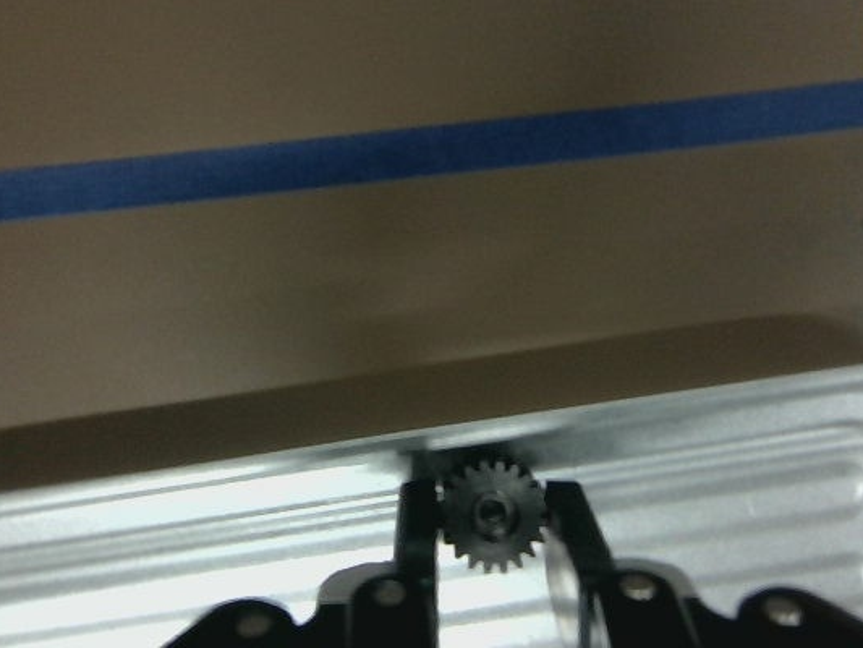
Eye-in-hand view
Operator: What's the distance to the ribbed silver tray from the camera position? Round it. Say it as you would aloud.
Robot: Six inches.
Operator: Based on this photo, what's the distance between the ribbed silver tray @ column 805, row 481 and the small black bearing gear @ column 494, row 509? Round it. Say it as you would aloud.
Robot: Three inches.
